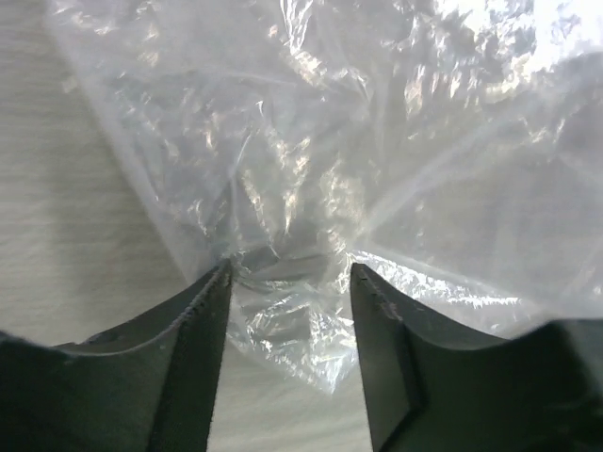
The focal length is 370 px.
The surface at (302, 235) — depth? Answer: 0.157 m.
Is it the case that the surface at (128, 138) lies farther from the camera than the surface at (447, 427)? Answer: Yep.
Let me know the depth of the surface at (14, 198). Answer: 0.126 m.
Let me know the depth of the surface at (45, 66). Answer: 0.125 m.
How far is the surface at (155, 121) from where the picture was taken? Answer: 0.138 m.
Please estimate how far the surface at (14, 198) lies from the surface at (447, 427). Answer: 0.146 m.
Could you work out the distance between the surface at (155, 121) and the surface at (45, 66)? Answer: 0.038 m.
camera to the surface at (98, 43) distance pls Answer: 0.129 m.
